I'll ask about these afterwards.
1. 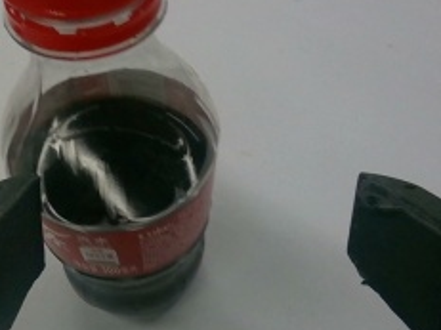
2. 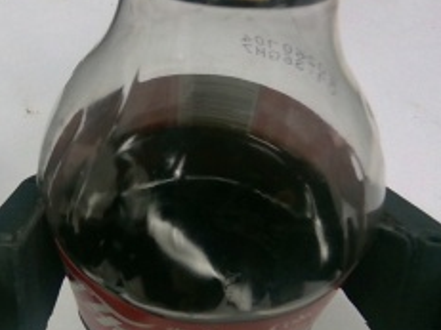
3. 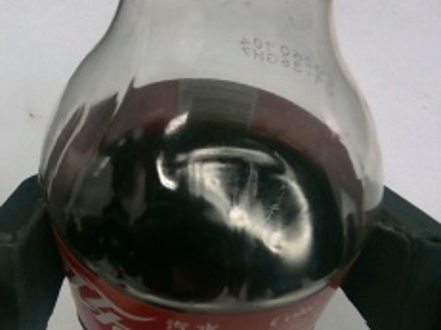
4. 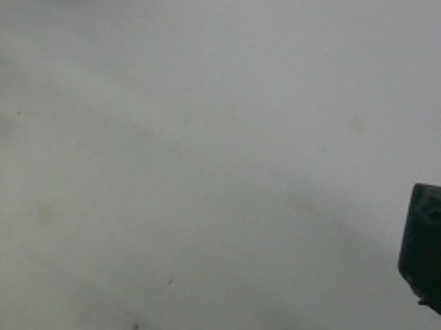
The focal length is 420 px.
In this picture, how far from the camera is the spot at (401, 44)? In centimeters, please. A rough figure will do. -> roughly 20 cm
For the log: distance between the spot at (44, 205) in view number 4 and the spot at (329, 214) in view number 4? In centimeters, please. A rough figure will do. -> roughly 10 cm
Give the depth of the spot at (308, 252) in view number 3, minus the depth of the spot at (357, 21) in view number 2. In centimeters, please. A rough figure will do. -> -31 cm
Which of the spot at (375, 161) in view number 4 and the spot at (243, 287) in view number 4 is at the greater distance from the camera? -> the spot at (375, 161) in view number 4
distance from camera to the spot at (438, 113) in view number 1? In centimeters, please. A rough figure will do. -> roughly 28 cm
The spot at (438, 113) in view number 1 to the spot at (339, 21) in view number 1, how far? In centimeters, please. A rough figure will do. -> roughly 10 cm
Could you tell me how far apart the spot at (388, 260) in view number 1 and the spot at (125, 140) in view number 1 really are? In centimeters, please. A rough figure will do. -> roughly 8 cm
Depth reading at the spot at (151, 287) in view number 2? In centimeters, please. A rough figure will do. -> roughly 7 cm
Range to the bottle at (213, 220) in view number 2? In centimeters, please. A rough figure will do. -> roughly 7 cm
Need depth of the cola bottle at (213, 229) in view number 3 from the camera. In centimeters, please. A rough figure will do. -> roughly 6 cm
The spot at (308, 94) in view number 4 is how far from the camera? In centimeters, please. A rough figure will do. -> roughly 18 cm
